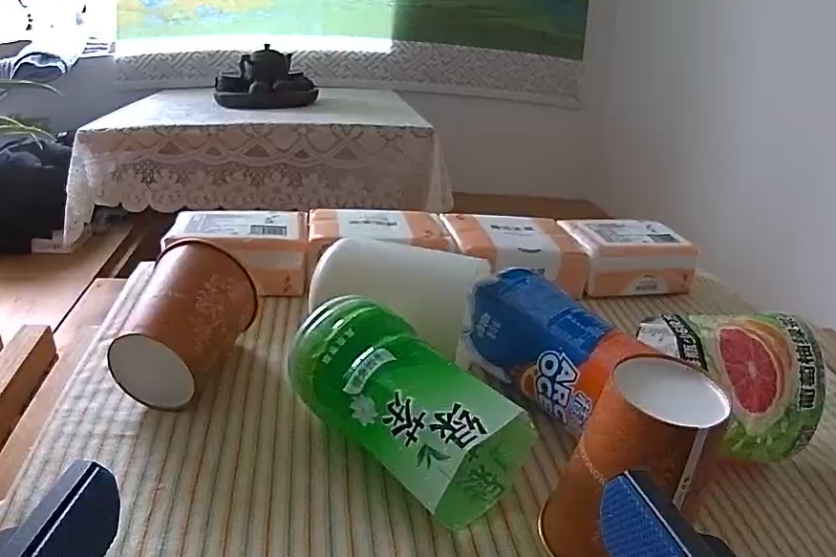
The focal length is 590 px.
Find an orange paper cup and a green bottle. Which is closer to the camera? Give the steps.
Orange paper cup: pixel (196, 304), depth ≈ 31.7 cm
Green bottle: pixel (440, 429), depth ≈ 23.3 cm
Comparison: 23.3 < 31.7
Closer to the camera: green bottle
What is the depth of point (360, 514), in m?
0.258
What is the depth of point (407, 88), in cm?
175.1
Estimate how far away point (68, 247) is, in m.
1.290
